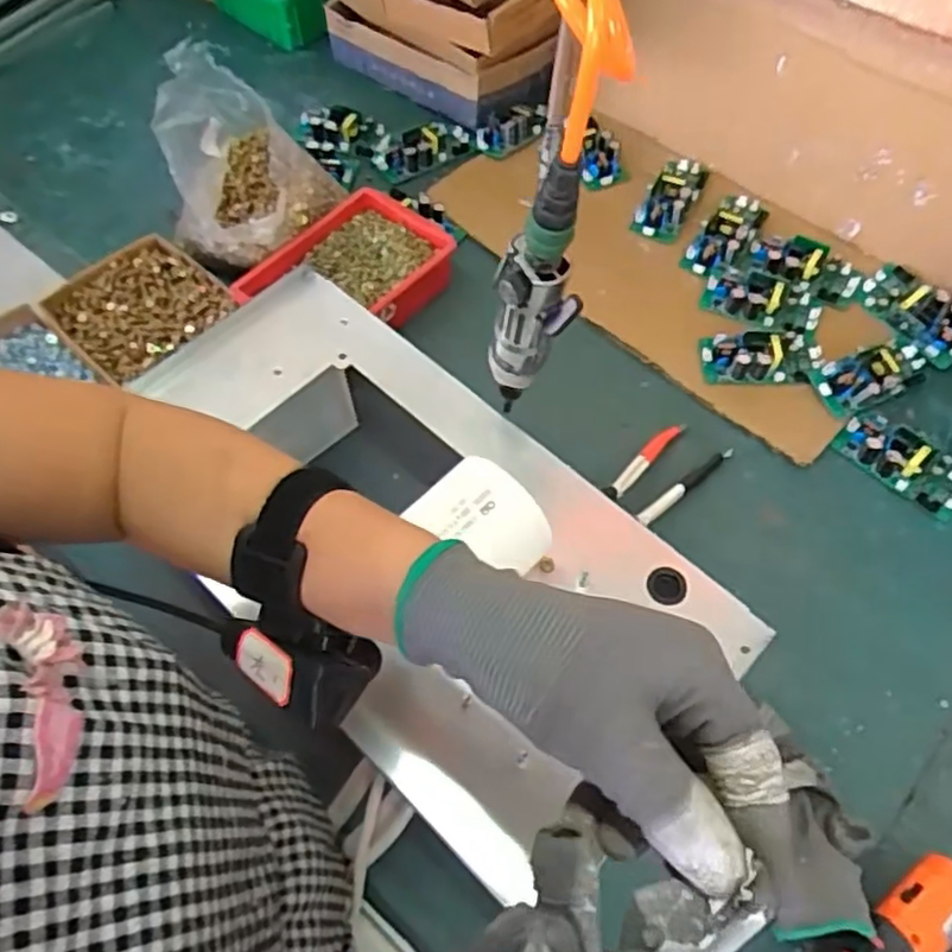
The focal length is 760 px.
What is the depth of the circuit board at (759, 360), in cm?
74.5
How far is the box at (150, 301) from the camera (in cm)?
75.8
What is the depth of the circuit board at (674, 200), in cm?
85.4
